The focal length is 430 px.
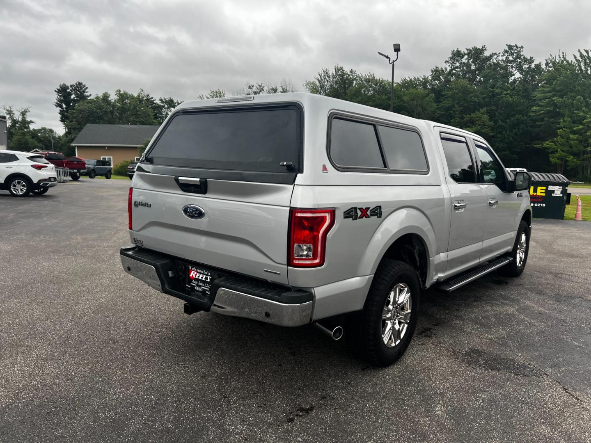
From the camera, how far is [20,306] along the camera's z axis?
4.56 meters

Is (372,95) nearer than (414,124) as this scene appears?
No

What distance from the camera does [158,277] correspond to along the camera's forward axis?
3344 millimetres

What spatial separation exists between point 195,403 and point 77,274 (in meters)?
3.81

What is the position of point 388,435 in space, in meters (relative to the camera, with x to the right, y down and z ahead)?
(0.55, 1.26, 2.55)

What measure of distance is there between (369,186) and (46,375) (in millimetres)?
2710

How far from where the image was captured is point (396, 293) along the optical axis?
3443mm

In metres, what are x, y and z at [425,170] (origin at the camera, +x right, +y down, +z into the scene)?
(1.18, -0.46, 3.94)

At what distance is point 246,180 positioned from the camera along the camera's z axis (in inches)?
114

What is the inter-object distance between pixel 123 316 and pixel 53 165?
14.1 meters

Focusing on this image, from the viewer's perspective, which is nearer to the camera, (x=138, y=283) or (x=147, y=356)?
(x=147, y=356)

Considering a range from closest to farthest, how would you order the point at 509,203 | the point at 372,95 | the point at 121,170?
the point at 509,203 < the point at 121,170 < the point at 372,95

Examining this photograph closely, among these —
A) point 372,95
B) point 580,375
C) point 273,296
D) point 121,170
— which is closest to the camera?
point 273,296

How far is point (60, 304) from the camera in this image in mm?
4656

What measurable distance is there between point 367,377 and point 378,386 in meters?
0.14

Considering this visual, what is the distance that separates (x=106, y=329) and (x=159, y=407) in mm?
1532

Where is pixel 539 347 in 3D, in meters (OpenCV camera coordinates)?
(2.16, 1.11, 3.85)

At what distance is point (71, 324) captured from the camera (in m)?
4.13

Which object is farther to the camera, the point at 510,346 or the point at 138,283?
the point at 138,283

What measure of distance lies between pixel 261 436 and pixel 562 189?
13.3m

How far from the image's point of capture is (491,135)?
5247cm

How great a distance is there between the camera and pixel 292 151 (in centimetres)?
283

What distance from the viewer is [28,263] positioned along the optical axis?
20.8 feet
